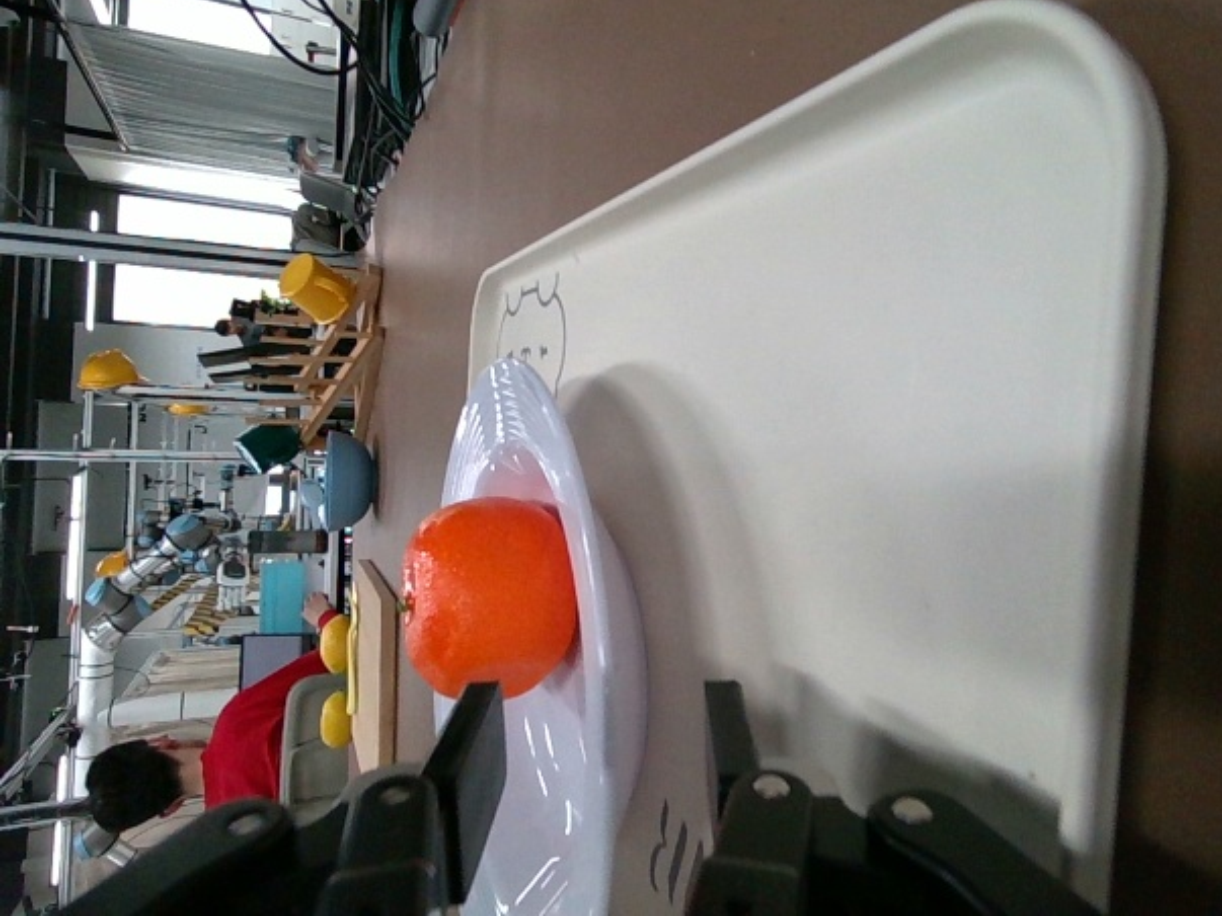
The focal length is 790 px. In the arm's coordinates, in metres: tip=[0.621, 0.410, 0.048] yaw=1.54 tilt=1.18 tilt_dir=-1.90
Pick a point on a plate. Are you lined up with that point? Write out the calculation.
Plate: at (564, 714)
Spot straight below the gripper: (772, 700)
Gap right in the picture ≈ -0.112 m
Gap up in the picture ≈ -0.020 m
Picture right, in the arm's axes = (cos(yaw), sin(yaw)) = (cos(1.54), sin(1.54)) = (0.031, 1.000)
Picture up, in the arm's axes = (-sin(yaw), cos(yaw)) = (-1.000, 0.031)
Move = gap right · picture right + gap up · picture up = -0.112 · (0.031, 1.000) + (-0.020) · (-1.000, 0.031) = (0.017, -0.113) m
New position = tip + move = (0.621, 0.410) + (0.017, -0.113) = (0.638, 0.297) m
Length of the move = √(0.017² + (-0.113)²) = 0.114 m
Lined up (within 0.02 m)? 0.114 ≥ 0.02, so no
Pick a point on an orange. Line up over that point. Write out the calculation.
Orange: at (489, 590)
Spot straight below the gripper: (772, 700)
Gap right in the picture ≈ -0.094 m
Gap up in the picture ≈ 0.024 m
Picture right, in the arm's axes = (cos(yaw), sin(yaw)) = (cos(1.54), sin(1.54)) = (0.031, 1.000)
Picture up, in the arm's axes = (-sin(yaw), cos(yaw)) = (-1.000, 0.031)
Move = gap right · picture right + gap up · picture up = -0.094 · (0.031, 1.000) + 0.024 · (-1.000, 0.031) = (-0.027, -0.093) m
New position = tip + move = (0.621, 0.410) + (-0.027, -0.093) = (0.594, 0.317) m
Length of the move = √((-0.027)² + (-0.093)²) = 0.097 m
Lined up before the move (within 0.02 m)? 0.097 ≥ 0.02, so no
